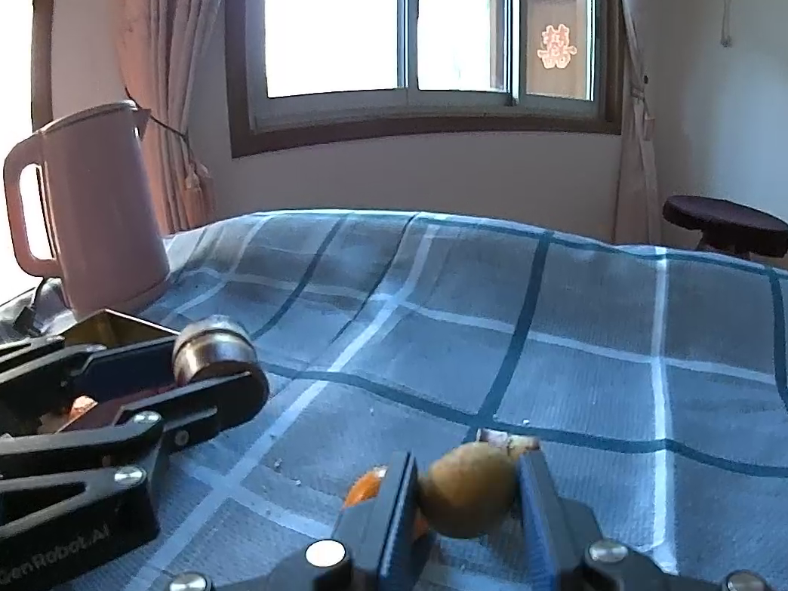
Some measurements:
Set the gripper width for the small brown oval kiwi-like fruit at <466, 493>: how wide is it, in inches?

around 1.0 inches

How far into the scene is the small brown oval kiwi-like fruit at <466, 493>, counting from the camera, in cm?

around 10.9 centimetres

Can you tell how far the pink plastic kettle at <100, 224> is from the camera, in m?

around 0.361 metres

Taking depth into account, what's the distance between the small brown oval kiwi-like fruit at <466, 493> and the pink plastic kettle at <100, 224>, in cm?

around 48.3 centimetres

